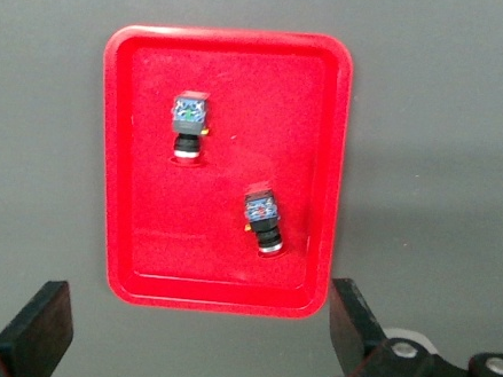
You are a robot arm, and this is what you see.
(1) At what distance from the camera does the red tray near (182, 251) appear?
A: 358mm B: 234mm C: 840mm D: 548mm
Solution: D
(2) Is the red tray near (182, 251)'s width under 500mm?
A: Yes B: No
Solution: A
